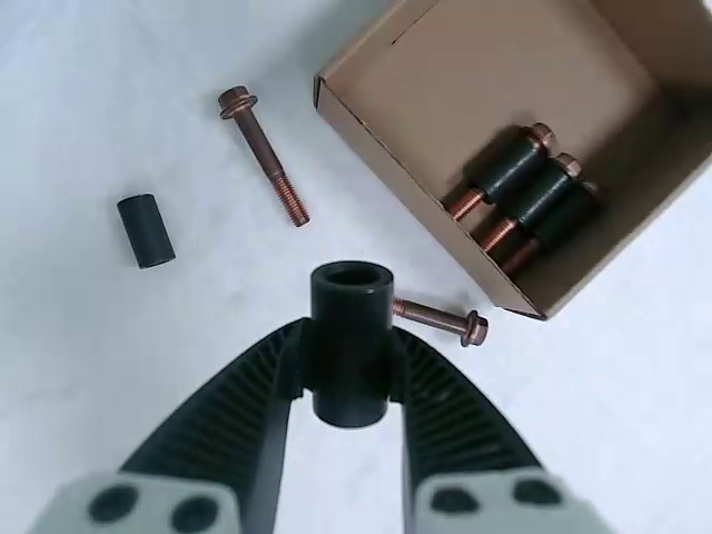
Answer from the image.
1. Estimate how far from the lens pixel (63, 327) is. [centimeters]
about 25.5 cm
2. Find the depth of pixel (572, 51). [centimeters]
about 26.4 cm
3. What's the camera depth reading for pixel (695, 315) (centimeters)?
about 28.3 cm
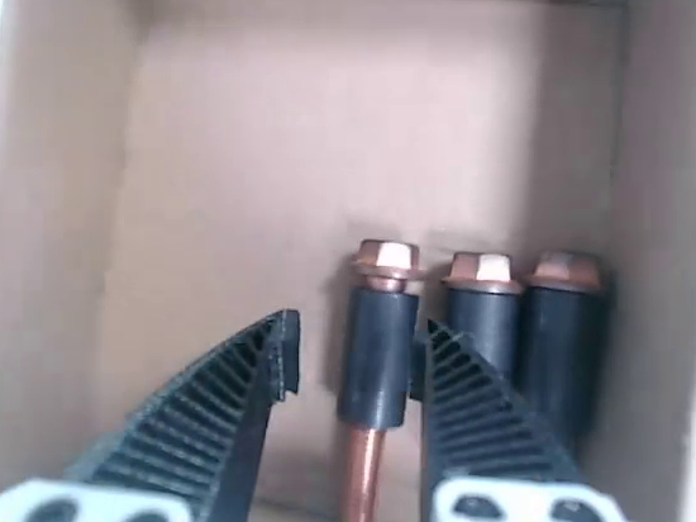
4. Estimate how far from the lens pixel (241, 12) is. [centimeters]
about 17.0 cm
5. Find the depth of pixel (352, 456). [centimeters]
about 15.3 cm
6. What's the camera depth reading for pixel (654, 286) (centimeters)?
about 11.8 cm
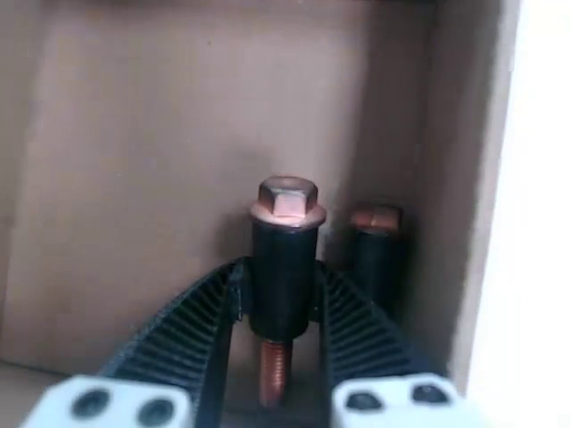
7. Estimate how far from the lens pixel (217, 349) is. [centimeters]
about 9.7 cm
8. Find the depth of pixel (105, 194). [centimeters]
about 14.9 cm
9. What's the camera depth reading for pixel (197, 399) (centimeters)?
about 7.8 cm
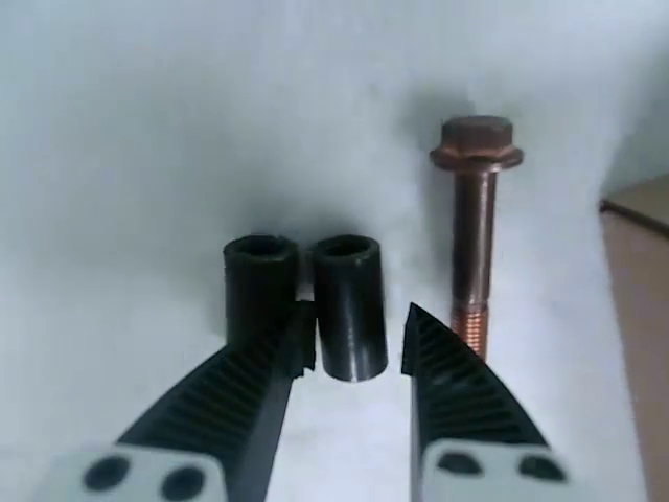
10. Estimate how far from the lens pixel (561, 142) is. [centimeters]
about 11.6 cm
11. Find the depth of pixel (147, 244). [centimeters]
about 12.4 cm
12. What's the camera depth reading for pixel (168, 26) (centimeters)?
about 10.7 cm
